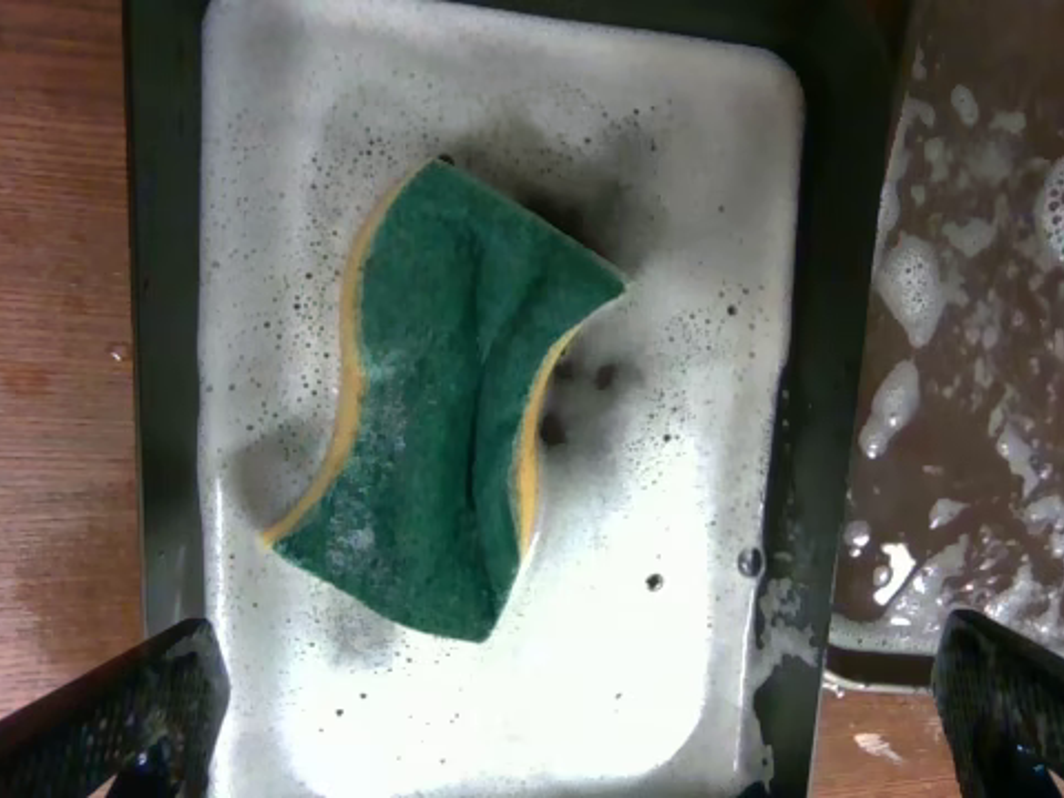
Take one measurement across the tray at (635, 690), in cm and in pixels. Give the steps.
Physical span: about 19.5 cm
Opposite edges: (140, 397), (852, 397)
Span in the image = 852 - 140 = 712 px
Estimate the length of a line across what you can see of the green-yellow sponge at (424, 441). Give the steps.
Physical span: about 11.1 cm
Opposite edges: (366, 601), (511, 203)
Span in the image = sqrt((511 - 366)^2 + (601 - 203)^2) = 424 px
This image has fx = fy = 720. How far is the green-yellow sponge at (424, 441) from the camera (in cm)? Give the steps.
Distance from the camera = focal length * physical span / span in the image = 720 * 11.1 / 424 = 18.8 cm
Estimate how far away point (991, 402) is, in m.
0.266
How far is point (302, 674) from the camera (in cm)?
21.3
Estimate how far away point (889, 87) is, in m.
0.201
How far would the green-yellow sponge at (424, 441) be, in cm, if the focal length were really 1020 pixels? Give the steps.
Distance from the camera = focal length * physical span / span in the image = 1020 * 11.1 / 424 = 26.7 cm
